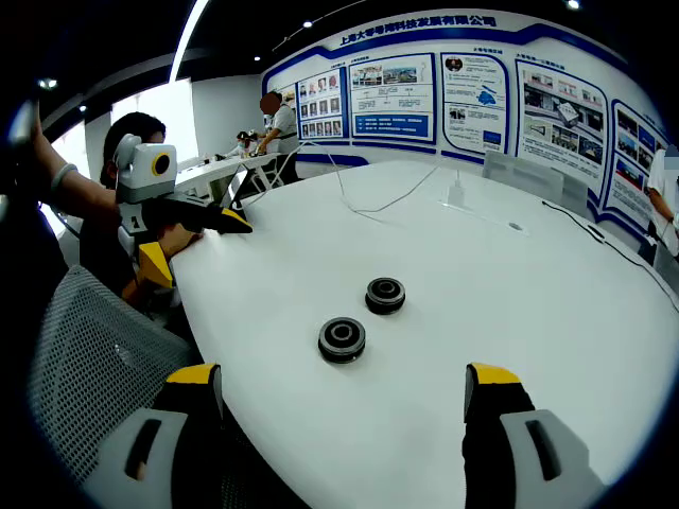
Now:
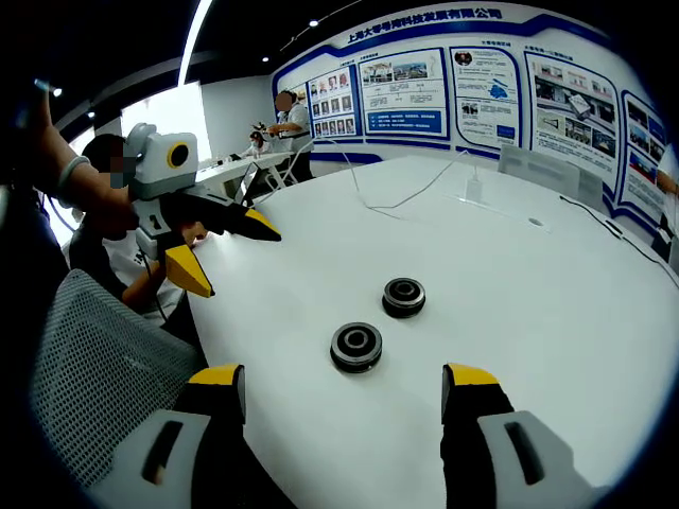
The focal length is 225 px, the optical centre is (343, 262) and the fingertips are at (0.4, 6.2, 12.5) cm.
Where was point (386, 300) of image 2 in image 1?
[369, 297]
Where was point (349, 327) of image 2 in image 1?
[335, 321]
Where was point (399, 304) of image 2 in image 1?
[381, 301]
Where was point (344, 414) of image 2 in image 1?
[331, 400]
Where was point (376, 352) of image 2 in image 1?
[360, 344]
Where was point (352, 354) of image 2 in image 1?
[338, 346]
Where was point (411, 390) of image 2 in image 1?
[394, 379]
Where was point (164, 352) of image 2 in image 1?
[161, 346]
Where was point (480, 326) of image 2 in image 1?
[459, 322]
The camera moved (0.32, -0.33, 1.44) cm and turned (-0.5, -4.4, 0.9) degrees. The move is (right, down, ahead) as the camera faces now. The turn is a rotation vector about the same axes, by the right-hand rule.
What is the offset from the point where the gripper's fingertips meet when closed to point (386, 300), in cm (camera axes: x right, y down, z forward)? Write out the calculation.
In image 1: (369, 297)
Lens distortion: small
With the camera's turn undone = (369, 297) rotated by (0.5, 4.4, -0.9) degrees = (387, 295)
Shift in y = 295 - 300 = -5 px, too small to triangulate
Depth ≈ 21.5 cm
Right of the camera = (x - centre x) · depth / focal length = (386 - 343) · 21.5 / 225 = 4.1 cm
Down from the camera = (y - centre y) · depth / focal length = (300 - 262) · 21.5 / 225 = 3.6 cm
From the fingertips = (right, down, depth) - fingertips = (4.1, 3.6, 21.5) - (0.4, 6.2, 12.5) = (3.7, -2.6, 9.0) cm
Would the fingertips close on that exact spot? no
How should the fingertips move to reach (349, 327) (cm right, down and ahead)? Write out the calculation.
In image 1: (335, 321)
Lens distortion: small
With the camera's turn undone = (335, 321) rotated by (0.5, 4.4, -0.9) degrees = (353, 319)
Shift in y = 319 - 327 = -8 px, too small to triangulate
Depth ≈ 18.6 cm
Right of the camera = (x - centre x) · depth / focal length = (349 - 343) · 18.6 / 225 = 0.5 cm
Down from the camera = (y - centre y) · depth / focal length = (327 - 262) · 18.6 / 225 = 5.4 cm
From the fingertips = (right, down, depth) - fingertips = (0.5, 5.4, 18.6) - (0.4, 6.2, 12.5) = (0.1, -0.8, 6.1) cm
Would the fingertips close on that exact spot? no
